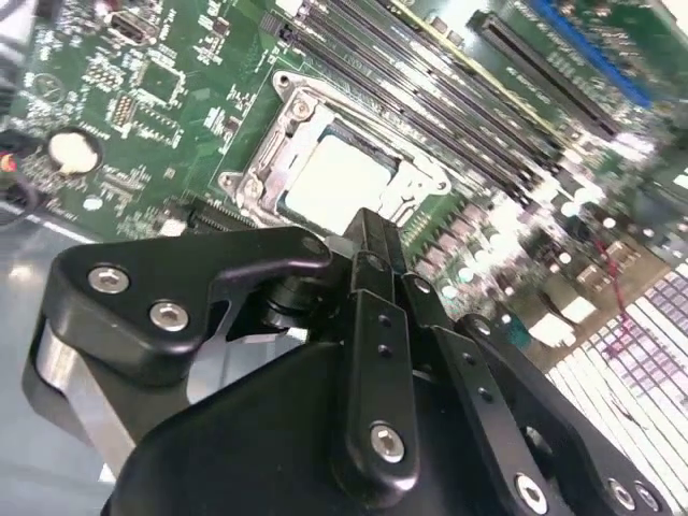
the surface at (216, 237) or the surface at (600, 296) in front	The surface at (216, 237)
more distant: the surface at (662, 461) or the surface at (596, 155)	The surface at (596, 155)
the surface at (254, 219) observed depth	0.23 m
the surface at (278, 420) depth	0.07 m
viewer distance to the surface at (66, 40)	0.18 m
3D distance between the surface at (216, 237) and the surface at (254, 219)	0.13 m
